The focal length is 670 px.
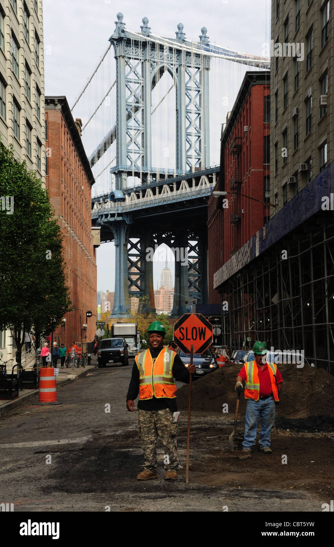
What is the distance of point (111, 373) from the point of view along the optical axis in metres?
37.9

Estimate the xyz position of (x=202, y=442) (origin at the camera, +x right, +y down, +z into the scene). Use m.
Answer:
(0.62, 2.99, 11.98)

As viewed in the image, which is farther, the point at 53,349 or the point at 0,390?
the point at 53,349

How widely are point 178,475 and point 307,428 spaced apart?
5.91m

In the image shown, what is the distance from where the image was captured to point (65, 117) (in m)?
67.8

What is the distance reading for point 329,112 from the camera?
97.5ft

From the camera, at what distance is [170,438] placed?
8578 mm

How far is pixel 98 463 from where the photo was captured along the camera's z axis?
9.84 metres

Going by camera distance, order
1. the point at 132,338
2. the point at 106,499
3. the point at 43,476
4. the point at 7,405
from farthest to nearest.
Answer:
the point at 132,338, the point at 7,405, the point at 43,476, the point at 106,499

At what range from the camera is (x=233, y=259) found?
44.9 m

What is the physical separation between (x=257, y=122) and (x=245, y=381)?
4557 centimetres

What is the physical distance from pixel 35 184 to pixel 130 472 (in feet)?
71.3

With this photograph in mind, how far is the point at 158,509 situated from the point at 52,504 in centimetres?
121

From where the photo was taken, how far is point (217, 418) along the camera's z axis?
52.5 feet

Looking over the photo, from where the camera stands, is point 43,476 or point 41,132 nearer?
point 43,476

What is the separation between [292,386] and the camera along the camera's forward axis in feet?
55.2

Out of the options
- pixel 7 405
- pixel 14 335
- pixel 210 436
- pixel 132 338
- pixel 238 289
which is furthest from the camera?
pixel 132 338

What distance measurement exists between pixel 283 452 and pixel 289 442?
1.34 meters

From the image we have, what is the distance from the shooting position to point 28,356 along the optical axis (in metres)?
42.7

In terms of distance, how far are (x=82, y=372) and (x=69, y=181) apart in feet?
122

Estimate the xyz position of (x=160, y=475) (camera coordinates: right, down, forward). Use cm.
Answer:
(-8, 263, 879)

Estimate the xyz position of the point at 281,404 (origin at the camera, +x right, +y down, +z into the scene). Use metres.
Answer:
(2.78, 3.16, 16.30)

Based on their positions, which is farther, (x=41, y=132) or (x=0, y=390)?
(x=41, y=132)
